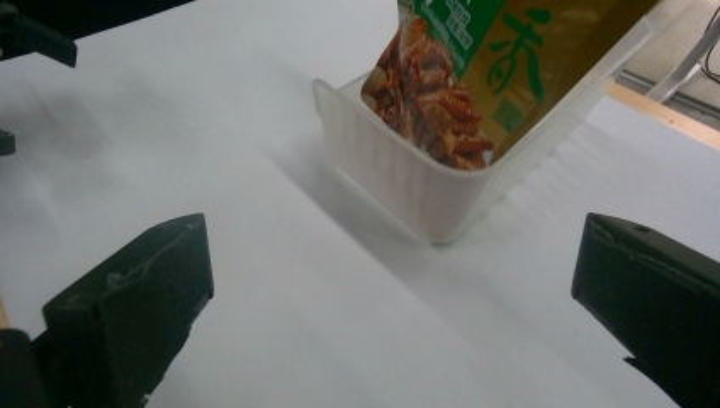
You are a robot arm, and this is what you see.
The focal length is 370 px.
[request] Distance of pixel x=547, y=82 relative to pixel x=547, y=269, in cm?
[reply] It comes to 14.0 centimetres.
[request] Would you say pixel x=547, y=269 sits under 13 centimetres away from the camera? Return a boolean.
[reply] False
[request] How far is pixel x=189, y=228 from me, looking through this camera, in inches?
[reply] Approximately 3.1 inches.
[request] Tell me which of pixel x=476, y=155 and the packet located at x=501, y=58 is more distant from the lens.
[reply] That would be pixel x=476, y=155.
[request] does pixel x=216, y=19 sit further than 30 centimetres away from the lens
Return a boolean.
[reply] True
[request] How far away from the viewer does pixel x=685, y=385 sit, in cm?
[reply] The depth is 6.3 centimetres.
